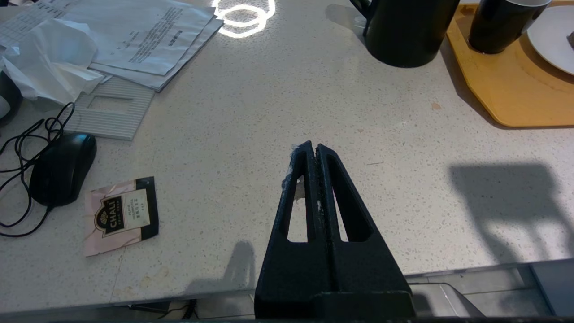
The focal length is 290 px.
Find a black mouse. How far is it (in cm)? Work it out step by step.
Position in the image: (63, 165)
Opposite edges: (45, 205), (76, 133)
Size in the image = √((76 - 45)² + (205 - 133)²) = 78 px
Real size ≈ 10.7 cm
Distance from the camera = focal length × real size / size in the image = 290 × 10.7 / 78 = 39.8 cm
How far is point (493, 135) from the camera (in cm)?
43.4
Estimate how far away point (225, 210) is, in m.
0.382
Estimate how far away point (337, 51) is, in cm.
53.1
